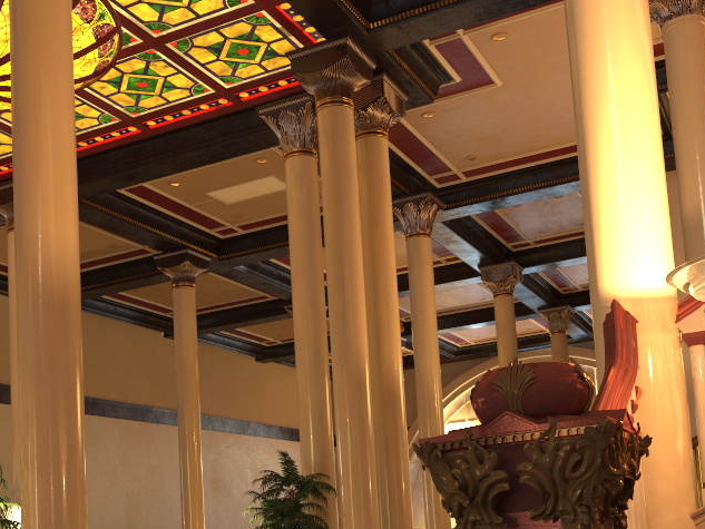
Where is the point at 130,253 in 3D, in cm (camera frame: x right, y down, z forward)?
(-364, -15, 1622)

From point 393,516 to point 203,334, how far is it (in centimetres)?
1229

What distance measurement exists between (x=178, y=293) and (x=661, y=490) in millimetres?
12117

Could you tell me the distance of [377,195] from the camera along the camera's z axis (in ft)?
33.2

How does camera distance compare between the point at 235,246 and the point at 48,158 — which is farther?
the point at 235,246

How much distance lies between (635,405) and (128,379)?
55.6 feet

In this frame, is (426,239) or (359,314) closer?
(359,314)

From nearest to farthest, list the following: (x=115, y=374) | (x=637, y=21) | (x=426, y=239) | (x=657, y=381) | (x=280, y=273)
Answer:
(x=657, y=381) → (x=637, y=21) → (x=426, y=239) → (x=280, y=273) → (x=115, y=374)

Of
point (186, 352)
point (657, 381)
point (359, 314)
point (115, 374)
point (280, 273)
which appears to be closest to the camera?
point (657, 381)

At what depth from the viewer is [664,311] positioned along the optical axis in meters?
3.93

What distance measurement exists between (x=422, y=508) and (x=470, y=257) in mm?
11349

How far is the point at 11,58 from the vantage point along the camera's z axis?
5833mm

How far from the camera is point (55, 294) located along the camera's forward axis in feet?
17.7

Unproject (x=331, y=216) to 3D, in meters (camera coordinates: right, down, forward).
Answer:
(-0.20, -0.43, 9.29)

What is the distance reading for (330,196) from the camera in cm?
934

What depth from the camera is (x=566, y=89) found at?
38.2 feet

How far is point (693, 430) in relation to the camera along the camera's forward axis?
42.7 feet

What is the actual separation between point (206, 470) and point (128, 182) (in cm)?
1043

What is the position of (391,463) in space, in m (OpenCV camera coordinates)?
(0.41, 1.95, 9.34)

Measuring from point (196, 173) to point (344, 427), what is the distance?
5578 mm

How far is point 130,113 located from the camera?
37.3 feet

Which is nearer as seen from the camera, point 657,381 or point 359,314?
point 657,381

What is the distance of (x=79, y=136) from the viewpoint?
1179 cm
